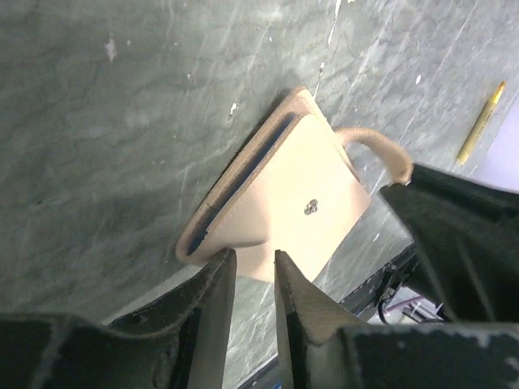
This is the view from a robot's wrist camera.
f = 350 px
the snapped-shut tan card holder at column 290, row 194 side-to-side offset from the gripper axis (cm; positive means left):
-0.9
fingertip plane to the snapped-shut tan card holder (cm):
2.6
